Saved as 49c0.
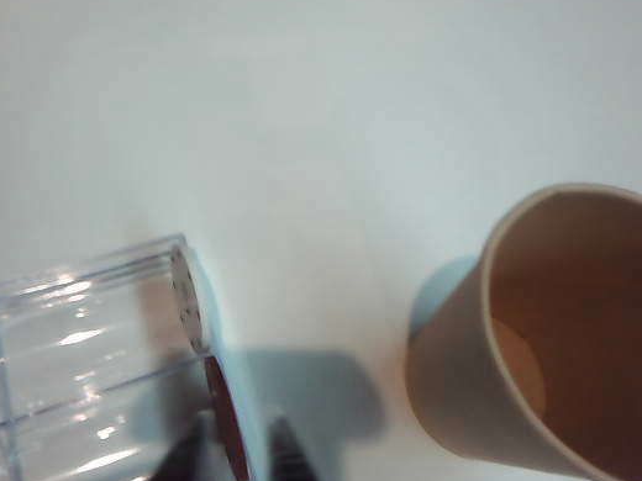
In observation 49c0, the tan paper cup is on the right.
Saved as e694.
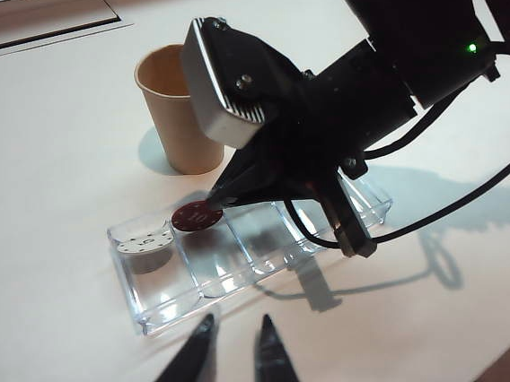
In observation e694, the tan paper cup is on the left.
